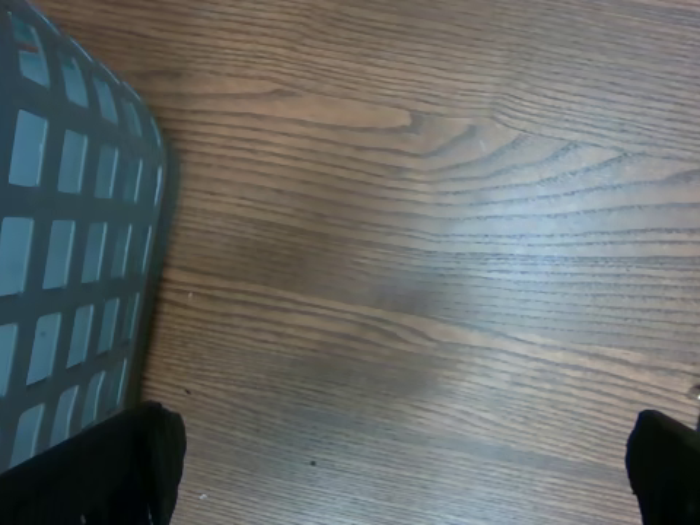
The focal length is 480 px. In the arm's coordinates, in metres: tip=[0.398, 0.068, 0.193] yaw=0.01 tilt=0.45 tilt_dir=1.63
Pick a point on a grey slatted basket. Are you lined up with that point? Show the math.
Grey slatted basket: at (54, 169)
Going straight down, the gripper lands at: (403, 317)
Offset right in the picture ≈ -0.122 m
Offset up in the picture ≈ 0.066 m
Picture right, in the arm's axes = (cos(yaw), sin(yaw)) = (cos(0.01), sin(0.01)) = (1.000, 0.010)
Picture up, in the arm's axes = (-sin(yaw), cos(yaw)) = (-0.010, 1.000)
Move = offset right × picture right + offset up × picture up = -0.122 × (1.000, 0.010) + 0.066 × (-0.010, 1.000) = (-0.123, 0.065) m
New position = tip + move = (0.398, 0.068) + (-0.123, 0.065) = (0.275, 0.133) m
Length of the move = √((-0.123)² + 0.065²) = 0.139 m
Lined up (within 0.02 m)? 0.139 ≥ 0.02, so no
